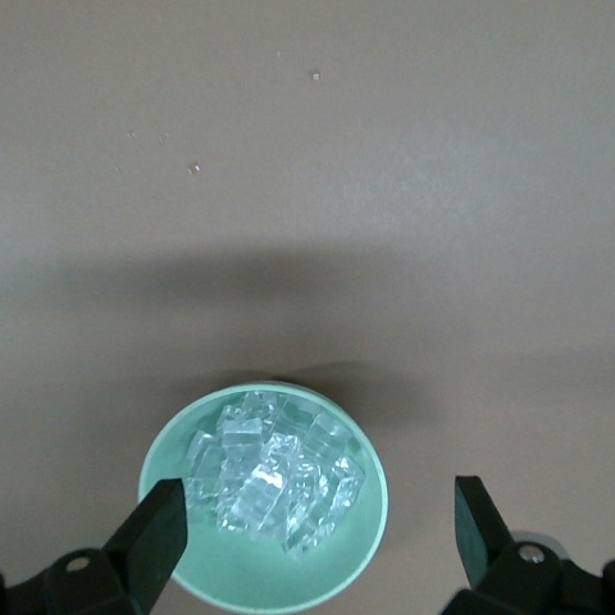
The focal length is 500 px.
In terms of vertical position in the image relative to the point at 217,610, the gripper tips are further up.
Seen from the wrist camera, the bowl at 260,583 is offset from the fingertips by 0.043 m left.
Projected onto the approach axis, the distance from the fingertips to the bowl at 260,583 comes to 0.117 m.
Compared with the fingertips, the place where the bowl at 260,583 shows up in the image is lower.
